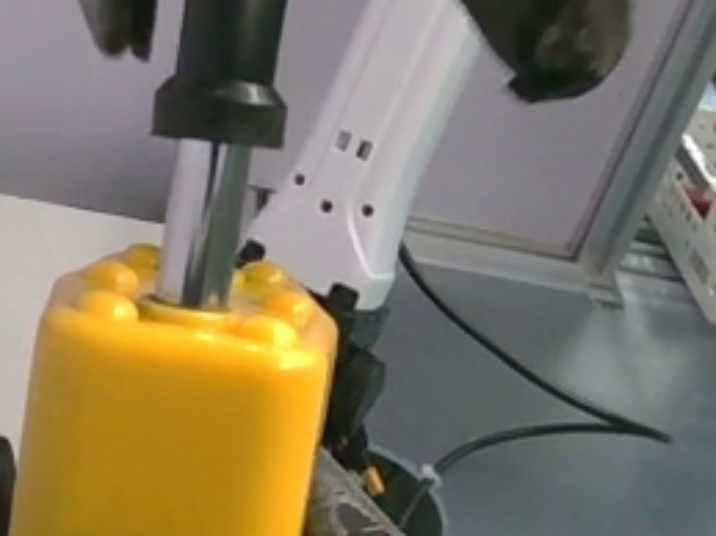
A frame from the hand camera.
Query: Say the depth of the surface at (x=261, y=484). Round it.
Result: 0.09 metres or so.
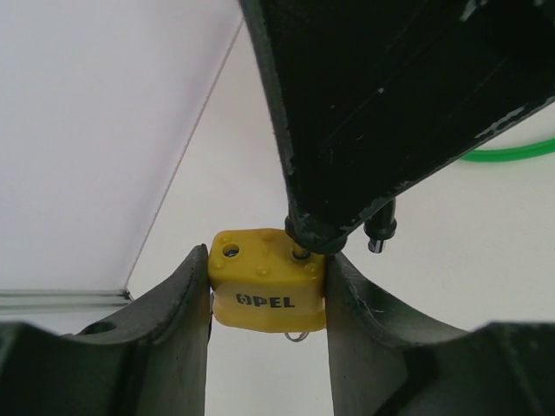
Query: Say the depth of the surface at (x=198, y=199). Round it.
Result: 0.66 metres or so.
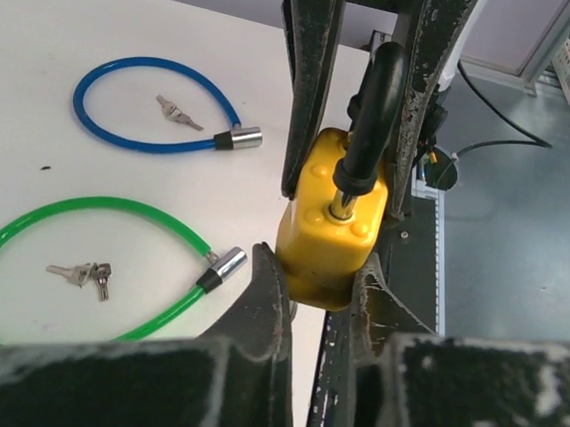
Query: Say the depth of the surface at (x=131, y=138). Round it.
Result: 0.57 metres or so.
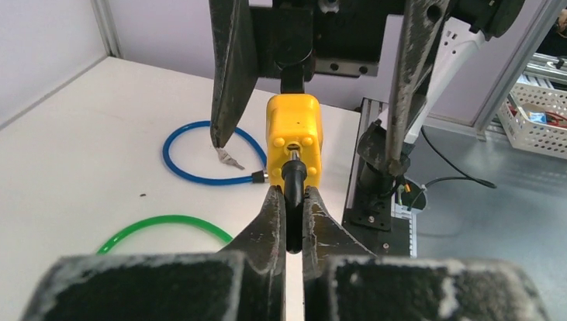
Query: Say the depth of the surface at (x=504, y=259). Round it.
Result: 0.55 metres or so.
